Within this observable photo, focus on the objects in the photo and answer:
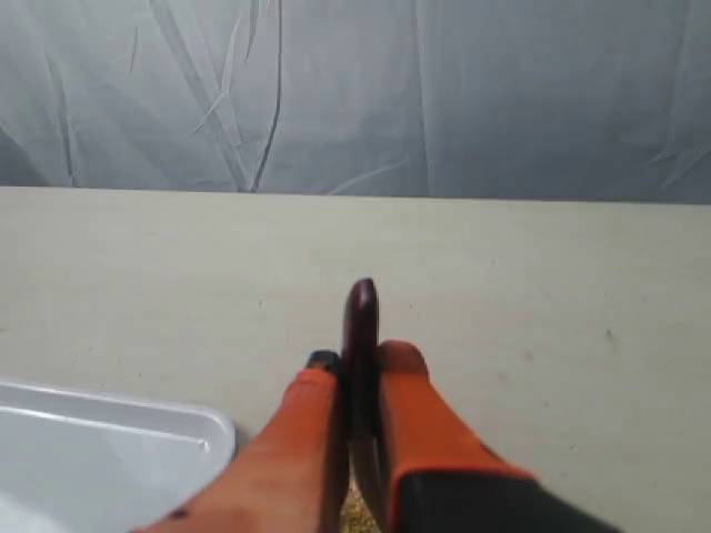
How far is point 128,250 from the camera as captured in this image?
517 millimetres

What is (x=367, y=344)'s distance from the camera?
0.107 meters

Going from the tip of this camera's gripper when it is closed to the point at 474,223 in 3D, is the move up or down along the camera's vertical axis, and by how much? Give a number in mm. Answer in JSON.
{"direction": "up", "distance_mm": 52}

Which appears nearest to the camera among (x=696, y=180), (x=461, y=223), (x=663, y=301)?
(x=663, y=301)

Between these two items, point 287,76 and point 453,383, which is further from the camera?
point 287,76

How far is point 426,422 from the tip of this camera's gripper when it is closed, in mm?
37

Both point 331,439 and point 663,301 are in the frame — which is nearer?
point 331,439

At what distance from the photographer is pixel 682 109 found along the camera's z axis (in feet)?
1.754

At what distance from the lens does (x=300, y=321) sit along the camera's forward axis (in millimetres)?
408

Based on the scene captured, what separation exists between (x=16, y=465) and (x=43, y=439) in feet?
0.066

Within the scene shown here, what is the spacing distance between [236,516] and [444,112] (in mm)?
577

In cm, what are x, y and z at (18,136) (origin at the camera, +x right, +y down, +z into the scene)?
(-46.9, -15.1, 77.2)

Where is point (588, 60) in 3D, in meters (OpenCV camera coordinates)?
(0.225, -0.177, 0.532)

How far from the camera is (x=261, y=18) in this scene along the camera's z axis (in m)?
0.594

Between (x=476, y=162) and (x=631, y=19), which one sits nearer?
(x=631, y=19)

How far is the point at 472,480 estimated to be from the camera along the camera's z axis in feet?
0.228

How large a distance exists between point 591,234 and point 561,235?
0.94 inches

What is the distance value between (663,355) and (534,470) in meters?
0.123

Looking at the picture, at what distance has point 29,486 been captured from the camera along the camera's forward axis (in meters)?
0.315

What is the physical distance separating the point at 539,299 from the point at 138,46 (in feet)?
1.770

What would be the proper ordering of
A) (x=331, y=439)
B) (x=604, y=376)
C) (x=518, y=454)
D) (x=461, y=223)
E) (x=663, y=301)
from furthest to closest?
(x=461, y=223) > (x=663, y=301) > (x=604, y=376) > (x=518, y=454) > (x=331, y=439)

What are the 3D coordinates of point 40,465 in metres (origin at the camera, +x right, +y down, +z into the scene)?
(-0.185, 0.131, 0.326)

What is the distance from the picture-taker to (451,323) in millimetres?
388

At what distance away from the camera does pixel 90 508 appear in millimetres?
300

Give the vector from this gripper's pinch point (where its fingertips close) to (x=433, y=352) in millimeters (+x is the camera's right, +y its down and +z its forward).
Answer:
(52, 39, 247)

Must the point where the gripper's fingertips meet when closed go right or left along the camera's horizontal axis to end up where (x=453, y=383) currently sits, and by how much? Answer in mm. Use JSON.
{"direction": "right", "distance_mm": 61}
